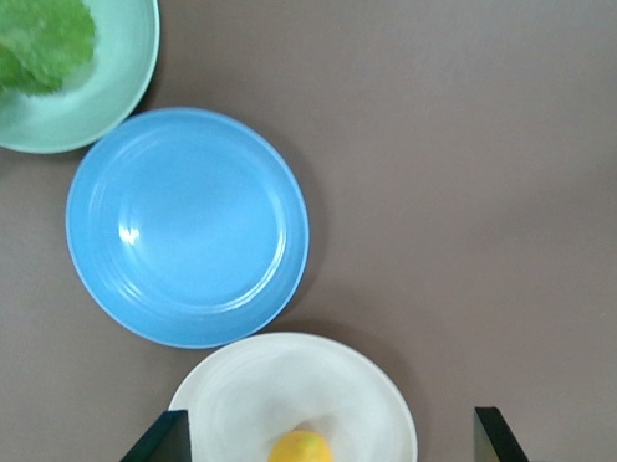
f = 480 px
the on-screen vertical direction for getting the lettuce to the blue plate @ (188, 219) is down
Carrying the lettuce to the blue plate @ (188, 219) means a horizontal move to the right in the frame.
